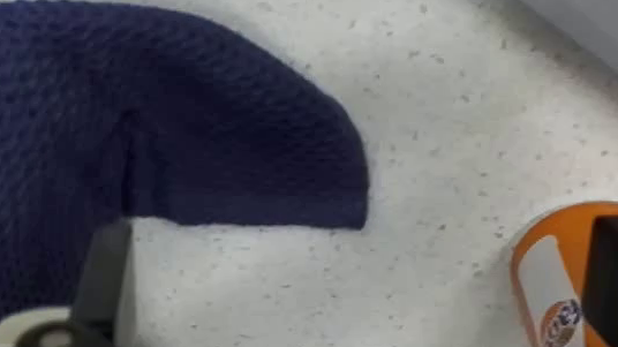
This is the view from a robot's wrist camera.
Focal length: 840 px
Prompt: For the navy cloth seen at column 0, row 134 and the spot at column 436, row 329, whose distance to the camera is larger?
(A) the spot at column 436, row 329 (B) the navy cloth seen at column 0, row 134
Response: (A)

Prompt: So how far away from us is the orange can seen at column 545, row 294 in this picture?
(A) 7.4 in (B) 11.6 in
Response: (B)

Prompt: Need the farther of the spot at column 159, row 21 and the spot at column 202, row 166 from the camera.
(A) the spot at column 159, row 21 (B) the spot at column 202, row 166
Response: (B)

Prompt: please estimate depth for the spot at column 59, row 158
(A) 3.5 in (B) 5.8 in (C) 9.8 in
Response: (C)

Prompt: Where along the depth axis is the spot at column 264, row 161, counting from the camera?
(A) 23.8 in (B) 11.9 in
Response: (B)

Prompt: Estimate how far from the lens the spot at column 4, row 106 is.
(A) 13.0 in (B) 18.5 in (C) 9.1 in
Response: (C)

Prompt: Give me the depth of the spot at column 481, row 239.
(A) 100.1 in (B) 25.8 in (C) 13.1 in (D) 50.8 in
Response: (C)

